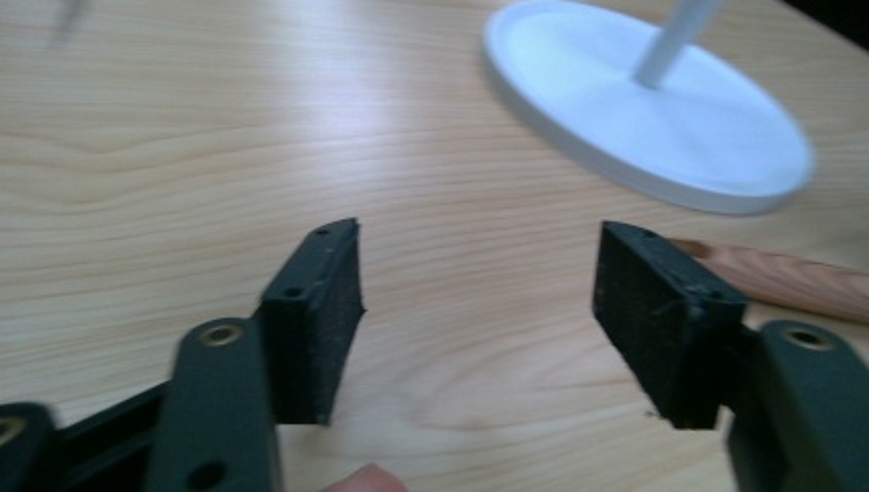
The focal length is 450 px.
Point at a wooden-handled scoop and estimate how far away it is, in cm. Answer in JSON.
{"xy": [785, 281], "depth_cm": 17.2}
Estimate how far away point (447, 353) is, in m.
0.136
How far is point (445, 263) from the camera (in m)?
0.159
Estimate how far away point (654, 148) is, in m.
0.226
